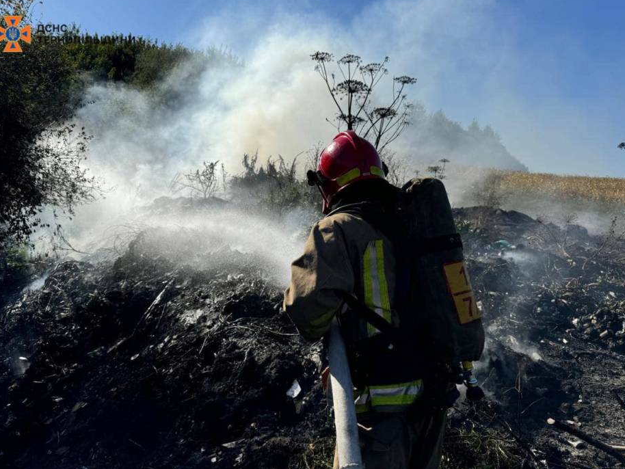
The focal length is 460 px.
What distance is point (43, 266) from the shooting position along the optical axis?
7.72 m

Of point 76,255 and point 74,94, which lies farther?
point 74,94

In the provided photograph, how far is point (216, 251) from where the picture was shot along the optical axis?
6658 mm

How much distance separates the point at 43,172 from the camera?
756 centimetres

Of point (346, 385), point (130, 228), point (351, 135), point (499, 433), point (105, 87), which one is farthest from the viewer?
point (105, 87)

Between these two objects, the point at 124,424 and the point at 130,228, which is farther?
the point at 130,228

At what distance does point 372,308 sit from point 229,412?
2470 millimetres

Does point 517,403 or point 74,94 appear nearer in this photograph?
point 517,403

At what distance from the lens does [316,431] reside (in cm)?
373

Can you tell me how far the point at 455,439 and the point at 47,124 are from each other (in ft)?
25.2

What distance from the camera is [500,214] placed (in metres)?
12.0

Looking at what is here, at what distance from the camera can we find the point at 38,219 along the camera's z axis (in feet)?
24.4

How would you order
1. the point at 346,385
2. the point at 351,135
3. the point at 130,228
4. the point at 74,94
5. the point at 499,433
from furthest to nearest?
the point at 74,94, the point at 130,228, the point at 499,433, the point at 351,135, the point at 346,385

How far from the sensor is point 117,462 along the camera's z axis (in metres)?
3.83

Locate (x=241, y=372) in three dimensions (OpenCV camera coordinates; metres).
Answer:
(-0.67, 1.30, 4.31)

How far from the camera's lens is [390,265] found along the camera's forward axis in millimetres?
2201

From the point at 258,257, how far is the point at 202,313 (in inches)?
55.3

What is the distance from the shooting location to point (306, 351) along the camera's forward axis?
14.7 feet

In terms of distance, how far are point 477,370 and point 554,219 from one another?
13.1 m

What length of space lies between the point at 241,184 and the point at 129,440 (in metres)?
8.96

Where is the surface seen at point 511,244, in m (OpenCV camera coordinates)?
(4.08, 0.21, 9.52)

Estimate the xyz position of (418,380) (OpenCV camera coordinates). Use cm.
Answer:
(50, 69, 217)

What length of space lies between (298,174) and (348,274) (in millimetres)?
12181
